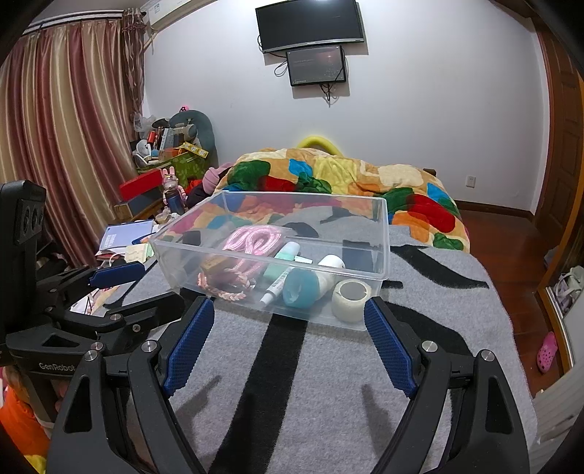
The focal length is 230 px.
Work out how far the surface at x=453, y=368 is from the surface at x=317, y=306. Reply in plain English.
They're about 14.0cm apart.

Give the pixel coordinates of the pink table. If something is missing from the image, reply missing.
missing

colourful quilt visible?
yes

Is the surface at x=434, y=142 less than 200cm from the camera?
yes

